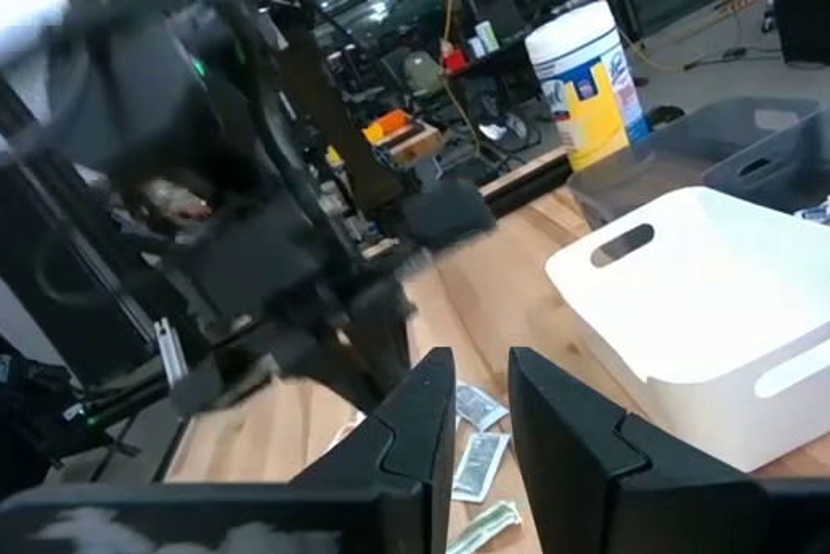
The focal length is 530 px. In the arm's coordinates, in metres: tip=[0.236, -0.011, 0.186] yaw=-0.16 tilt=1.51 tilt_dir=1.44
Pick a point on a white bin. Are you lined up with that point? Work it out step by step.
White bin: at (734, 305)
Going straight down, the gripper lands: below the image
Gap right in the image ≈ 0.130 m
Gap up in the image ≈ 0.257 m
Image right, in the arm's axes = (cos(yaw), sin(yaw)) = (cos(-0.16), sin(-0.16)) = (0.987, -0.159)
Image up, in the arm's axes = (-sin(yaw), cos(yaw)) = (0.159, 0.987)
Move = gap right × image right + gap up × image up = 0.130 × (0.987, -0.159) + 0.257 × (0.159, 0.987) = (0.169, 0.233) m
Goal = tip + move = (0.236, -0.011) + (0.169, 0.233) = (0.405, 0.222) m
Distance to move = √(0.169² + 0.233²) = 0.288 m
Lined up (within 0.02 m)? 0.288 ≥ 0.02, so no
